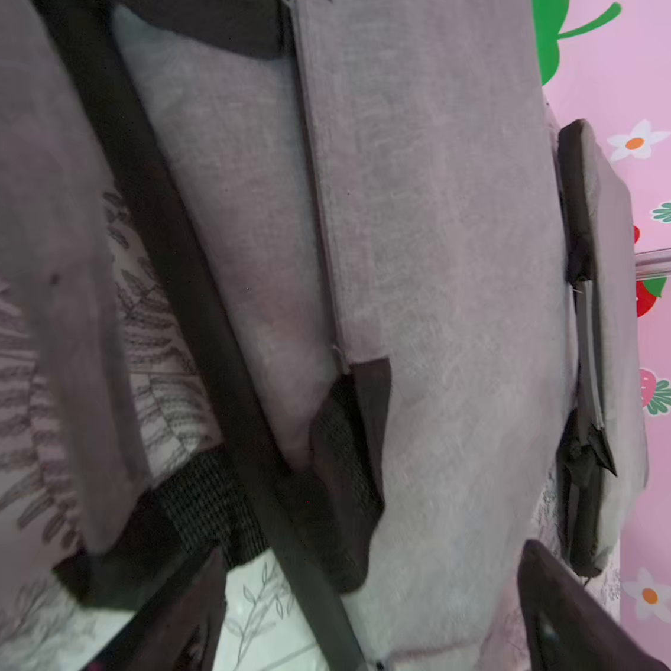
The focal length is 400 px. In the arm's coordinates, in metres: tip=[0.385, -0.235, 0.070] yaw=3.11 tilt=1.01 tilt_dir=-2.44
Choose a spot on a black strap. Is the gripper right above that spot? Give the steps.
Black strap: at (76, 22)
Spot straight below the gripper: (325, 532)
Error right in the image ~ -0.062 m
Error up in the image ~ 0.103 m
Image right, in the arm's axes = (cos(yaw), sin(yaw)) = (cos(3.11), sin(3.11)) = (-1.000, 0.032)
Image up, in the arm's axes = (-sin(yaw), cos(yaw)) = (-0.032, -1.000)
Move = error right * image right + error up * image up = -0.062 * (-1.000, 0.032) + 0.103 * (-0.032, -1.000) = (0.059, -0.105) m
Target = tip + move = (0.385, -0.235) + (0.059, -0.105) = (0.444, -0.340) m
Length of the move = sqrt(0.059**2 + (-0.105)**2) = 0.120 m
Lined up (within 0.02 m)? 0.120 >= 0.02, so no
